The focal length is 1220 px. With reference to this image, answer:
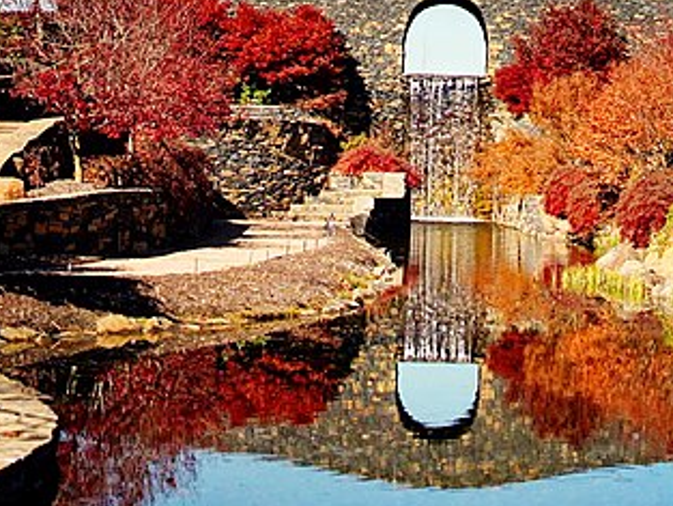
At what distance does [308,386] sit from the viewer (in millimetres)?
9899

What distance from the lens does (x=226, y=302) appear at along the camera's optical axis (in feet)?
44.6

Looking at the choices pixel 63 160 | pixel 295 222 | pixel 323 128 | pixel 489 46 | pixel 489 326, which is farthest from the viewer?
pixel 489 46

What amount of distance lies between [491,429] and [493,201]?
27.2m

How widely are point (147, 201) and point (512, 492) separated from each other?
12.7m

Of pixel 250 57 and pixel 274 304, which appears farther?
pixel 250 57

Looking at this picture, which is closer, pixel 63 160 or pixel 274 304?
pixel 274 304

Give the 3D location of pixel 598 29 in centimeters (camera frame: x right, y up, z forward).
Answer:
(793, 677, 3619)

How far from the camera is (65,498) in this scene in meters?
6.54

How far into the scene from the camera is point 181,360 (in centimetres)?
1085

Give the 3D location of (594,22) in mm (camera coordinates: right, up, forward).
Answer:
(7836, 6991, 36343)

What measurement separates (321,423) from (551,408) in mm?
1830

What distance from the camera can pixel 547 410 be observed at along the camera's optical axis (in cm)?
922

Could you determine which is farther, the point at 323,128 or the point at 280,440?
the point at 323,128

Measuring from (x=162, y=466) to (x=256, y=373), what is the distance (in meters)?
2.97

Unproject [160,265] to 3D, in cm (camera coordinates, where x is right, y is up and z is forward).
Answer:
(-227, -16, 1590)

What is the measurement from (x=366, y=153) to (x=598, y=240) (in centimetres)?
951

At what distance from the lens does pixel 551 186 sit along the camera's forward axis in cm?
2757

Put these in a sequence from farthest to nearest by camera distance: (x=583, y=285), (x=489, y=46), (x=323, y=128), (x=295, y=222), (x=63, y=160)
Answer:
(x=489, y=46) → (x=323, y=128) → (x=295, y=222) → (x=63, y=160) → (x=583, y=285)

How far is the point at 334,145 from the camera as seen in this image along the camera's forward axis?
35.0 meters

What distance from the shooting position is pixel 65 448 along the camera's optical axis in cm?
757

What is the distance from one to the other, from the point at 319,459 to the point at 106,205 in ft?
33.7

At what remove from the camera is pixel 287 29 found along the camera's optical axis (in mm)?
35629
